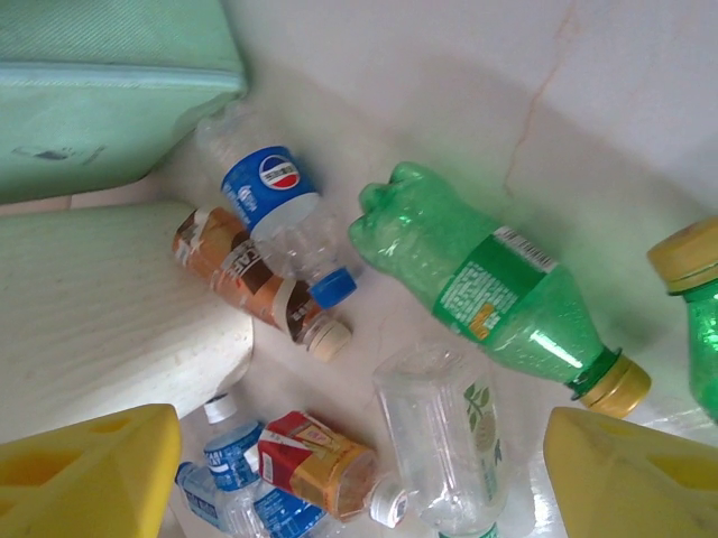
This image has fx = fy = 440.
Q1. If the camera image is displayed rotated a half-turn, which side, right or left, would the ridged yellow cap at pixel (684, 258) be on relative to the green soda bottle at pixel (482, 279)?
A1. left

Q2. Scanning the image column by column from left to right, which do you reach first, the green soda bottle at pixel (482, 279) or the ridged yellow cap at pixel (684, 258)?
A2. the green soda bottle

